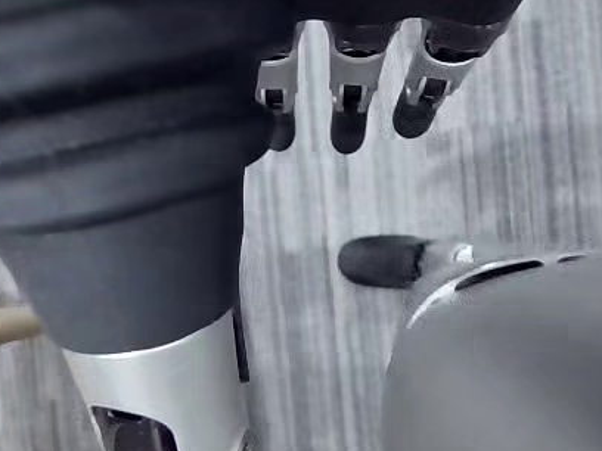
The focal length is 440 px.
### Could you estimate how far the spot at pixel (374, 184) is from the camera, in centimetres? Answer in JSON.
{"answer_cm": 60.8}

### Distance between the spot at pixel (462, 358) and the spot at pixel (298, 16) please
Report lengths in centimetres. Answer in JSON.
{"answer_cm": 10.6}

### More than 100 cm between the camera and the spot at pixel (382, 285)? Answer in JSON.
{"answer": false}

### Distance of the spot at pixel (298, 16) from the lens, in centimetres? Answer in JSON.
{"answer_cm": 7.1}

